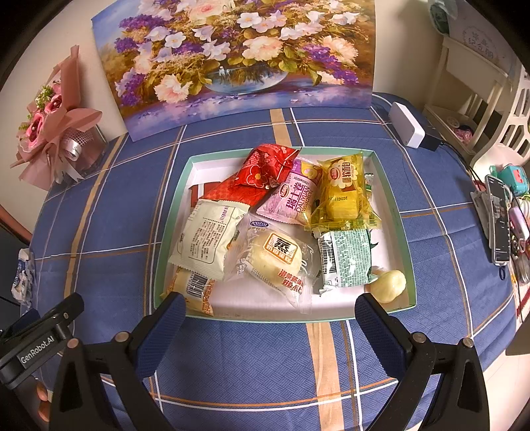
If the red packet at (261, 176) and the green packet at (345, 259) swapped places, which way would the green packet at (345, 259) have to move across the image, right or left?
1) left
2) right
1
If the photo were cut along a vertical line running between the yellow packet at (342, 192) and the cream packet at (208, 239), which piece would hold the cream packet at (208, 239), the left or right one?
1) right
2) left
2
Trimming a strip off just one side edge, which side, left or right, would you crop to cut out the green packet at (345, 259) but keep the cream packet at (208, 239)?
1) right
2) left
1
